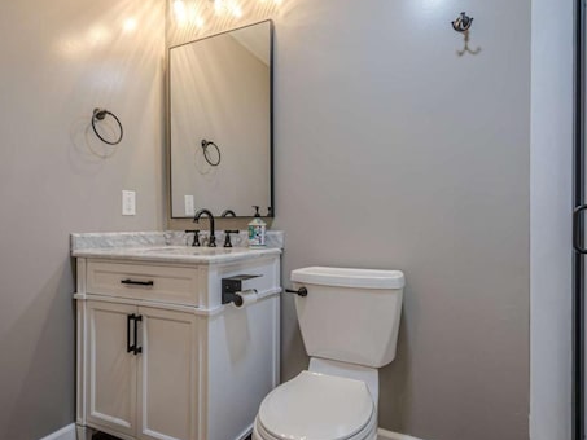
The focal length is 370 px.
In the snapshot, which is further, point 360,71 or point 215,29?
point 215,29

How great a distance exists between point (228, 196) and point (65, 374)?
3.51 feet

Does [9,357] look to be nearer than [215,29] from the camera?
Yes

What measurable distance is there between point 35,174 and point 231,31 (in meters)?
1.13

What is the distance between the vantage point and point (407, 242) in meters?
1.51

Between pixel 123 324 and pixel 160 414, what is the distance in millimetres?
378

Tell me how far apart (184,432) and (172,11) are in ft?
6.82

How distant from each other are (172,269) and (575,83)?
1549 mm

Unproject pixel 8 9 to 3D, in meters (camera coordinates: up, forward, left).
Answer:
(0.79, 1.38, 1.08)

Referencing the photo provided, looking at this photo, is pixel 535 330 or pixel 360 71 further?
pixel 360 71

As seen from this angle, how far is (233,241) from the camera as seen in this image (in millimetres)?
1853

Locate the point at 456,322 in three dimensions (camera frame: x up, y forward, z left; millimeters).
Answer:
(-402, 1438, -634)

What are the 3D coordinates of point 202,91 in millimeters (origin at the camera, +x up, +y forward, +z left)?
(689, 1963, 488)

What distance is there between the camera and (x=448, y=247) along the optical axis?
145 cm

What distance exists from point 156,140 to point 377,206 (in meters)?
1.27

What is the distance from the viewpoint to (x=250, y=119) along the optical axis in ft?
5.98

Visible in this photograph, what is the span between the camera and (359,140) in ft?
5.23

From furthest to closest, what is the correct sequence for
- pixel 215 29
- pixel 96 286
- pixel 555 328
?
pixel 215 29
pixel 96 286
pixel 555 328

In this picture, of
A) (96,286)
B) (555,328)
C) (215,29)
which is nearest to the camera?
(555,328)

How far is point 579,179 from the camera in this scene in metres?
1.24

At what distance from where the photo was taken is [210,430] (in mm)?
1286

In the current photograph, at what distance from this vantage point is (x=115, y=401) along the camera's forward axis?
149 centimetres

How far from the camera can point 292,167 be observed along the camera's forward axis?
5.69 ft
